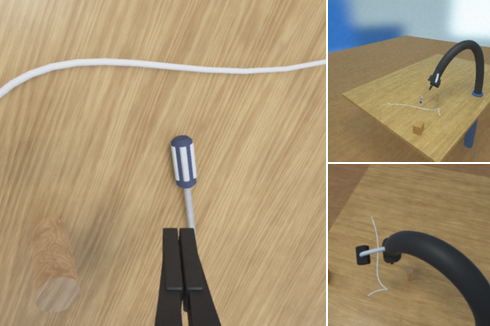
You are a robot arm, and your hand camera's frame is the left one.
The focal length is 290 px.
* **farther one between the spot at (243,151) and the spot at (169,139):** The spot at (243,151).
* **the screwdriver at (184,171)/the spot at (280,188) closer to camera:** The screwdriver at (184,171).
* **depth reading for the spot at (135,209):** 10.8 in.
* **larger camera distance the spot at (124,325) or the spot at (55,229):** The spot at (124,325).
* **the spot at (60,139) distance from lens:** 8.8 in.
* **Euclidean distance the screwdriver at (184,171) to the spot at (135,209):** 2.4 in.
